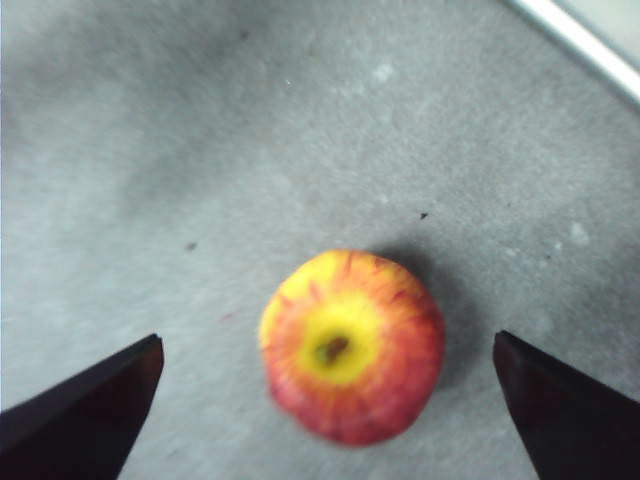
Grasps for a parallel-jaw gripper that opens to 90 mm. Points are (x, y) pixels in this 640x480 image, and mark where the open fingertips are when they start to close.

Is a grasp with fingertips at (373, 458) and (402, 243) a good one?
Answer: Yes

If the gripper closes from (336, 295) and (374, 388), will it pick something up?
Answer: No

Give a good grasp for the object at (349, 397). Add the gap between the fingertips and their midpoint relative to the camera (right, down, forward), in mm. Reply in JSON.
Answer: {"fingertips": [[318, 239], [395, 455]], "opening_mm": 90, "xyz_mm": [11, 42, 183]}

